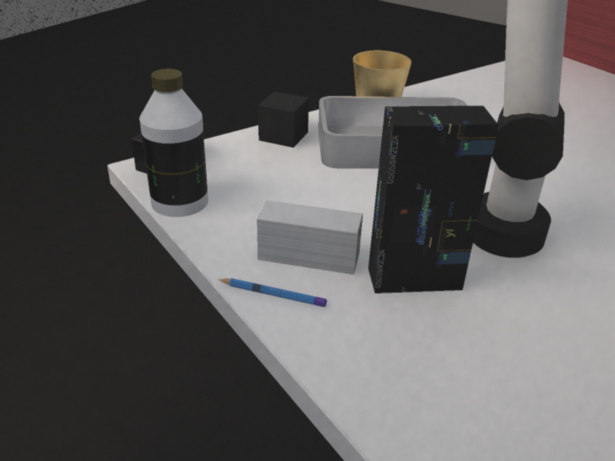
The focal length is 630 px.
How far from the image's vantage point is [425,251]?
1.847 feet

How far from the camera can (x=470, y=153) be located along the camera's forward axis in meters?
0.509

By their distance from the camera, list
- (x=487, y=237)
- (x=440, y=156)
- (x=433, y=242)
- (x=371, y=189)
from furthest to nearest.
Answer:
(x=371, y=189) > (x=487, y=237) > (x=433, y=242) > (x=440, y=156)

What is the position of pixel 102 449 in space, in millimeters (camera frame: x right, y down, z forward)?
(-415, 444, 1268)

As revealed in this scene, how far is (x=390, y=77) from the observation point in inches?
33.66

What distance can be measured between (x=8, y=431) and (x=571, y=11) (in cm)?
137.0

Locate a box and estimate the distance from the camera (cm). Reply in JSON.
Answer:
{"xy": [429, 196], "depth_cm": 52.9}

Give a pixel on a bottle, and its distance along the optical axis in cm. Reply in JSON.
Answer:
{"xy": [174, 147], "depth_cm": 63.7}

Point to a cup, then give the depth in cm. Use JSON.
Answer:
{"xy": [380, 77], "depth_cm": 85.5}

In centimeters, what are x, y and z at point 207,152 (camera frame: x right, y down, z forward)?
(-12.9, -10.1, 81.0)

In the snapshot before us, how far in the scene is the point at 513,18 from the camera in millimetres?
537

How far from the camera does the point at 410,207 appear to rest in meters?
0.534

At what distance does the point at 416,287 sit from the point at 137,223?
1.494m

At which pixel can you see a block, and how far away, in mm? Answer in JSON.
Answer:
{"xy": [309, 237], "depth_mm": 595}

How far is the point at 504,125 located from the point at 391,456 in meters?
0.310

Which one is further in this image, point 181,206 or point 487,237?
point 181,206

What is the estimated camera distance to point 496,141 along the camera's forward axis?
581mm

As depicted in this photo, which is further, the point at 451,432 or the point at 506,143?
the point at 506,143

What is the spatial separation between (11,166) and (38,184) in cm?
18.6

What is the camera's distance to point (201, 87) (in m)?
2.852

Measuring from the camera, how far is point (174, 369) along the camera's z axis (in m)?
1.449
